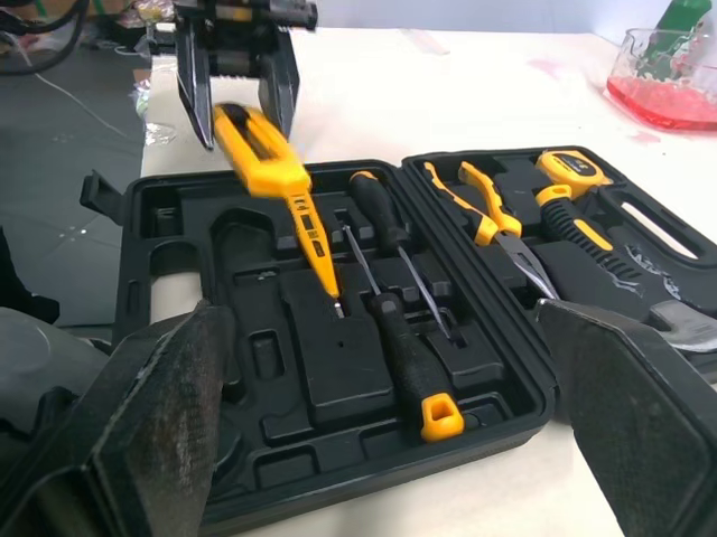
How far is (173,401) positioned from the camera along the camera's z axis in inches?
2.63

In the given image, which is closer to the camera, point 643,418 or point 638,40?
point 643,418

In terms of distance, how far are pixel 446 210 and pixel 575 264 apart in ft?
0.29

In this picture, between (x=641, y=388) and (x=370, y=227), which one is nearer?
(x=641, y=388)

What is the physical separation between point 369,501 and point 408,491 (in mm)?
17

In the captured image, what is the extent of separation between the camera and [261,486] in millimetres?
175

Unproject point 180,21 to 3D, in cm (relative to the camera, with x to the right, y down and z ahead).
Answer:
(-9.7, -13.6, 24.0)

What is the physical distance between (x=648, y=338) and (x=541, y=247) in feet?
0.75

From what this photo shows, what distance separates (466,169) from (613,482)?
0.30m

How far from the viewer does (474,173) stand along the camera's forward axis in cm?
34.5

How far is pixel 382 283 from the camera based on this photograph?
0.26 meters

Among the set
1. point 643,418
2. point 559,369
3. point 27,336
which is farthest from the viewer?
point 27,336

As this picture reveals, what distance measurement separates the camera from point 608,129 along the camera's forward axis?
49.5cm

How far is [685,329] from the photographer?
24.4 cm

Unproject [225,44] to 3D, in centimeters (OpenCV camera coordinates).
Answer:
(-7.7, -13.2, 25.6)

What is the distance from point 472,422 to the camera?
0.658ft

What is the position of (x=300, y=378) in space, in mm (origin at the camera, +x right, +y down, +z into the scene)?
(-27, 52, 210)

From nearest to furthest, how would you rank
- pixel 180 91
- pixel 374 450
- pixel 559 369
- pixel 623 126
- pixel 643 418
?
pixel 643 418
pixel 559 369
pixel 374 450
pixel 180 91
pixel 623 126

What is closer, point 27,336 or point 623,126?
point 27,336

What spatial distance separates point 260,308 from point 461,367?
110mm

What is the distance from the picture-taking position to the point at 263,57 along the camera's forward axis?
0.891 feet

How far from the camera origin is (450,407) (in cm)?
19.6

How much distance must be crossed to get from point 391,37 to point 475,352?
2.023ft
